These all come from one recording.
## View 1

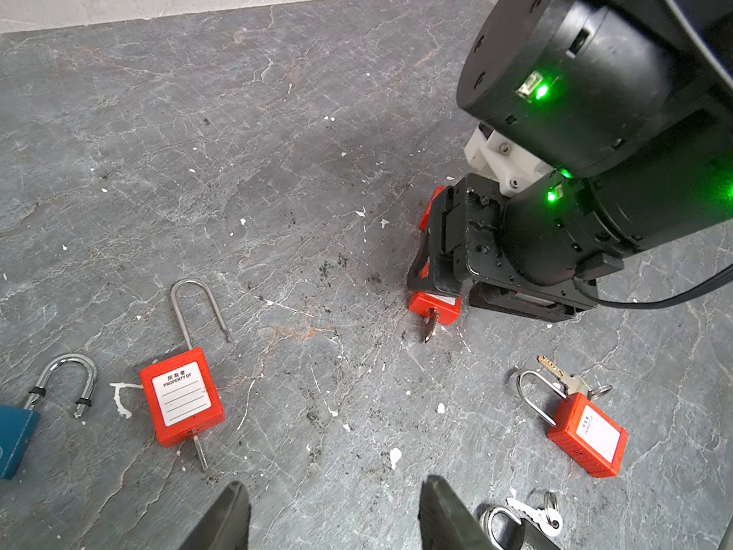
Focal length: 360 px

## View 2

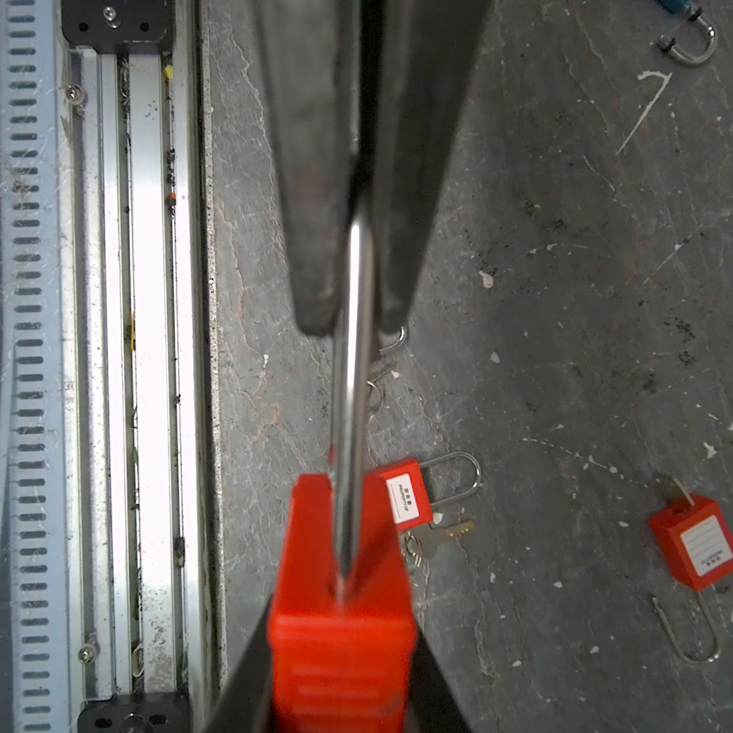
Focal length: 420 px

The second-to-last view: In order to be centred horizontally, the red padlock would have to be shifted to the left.
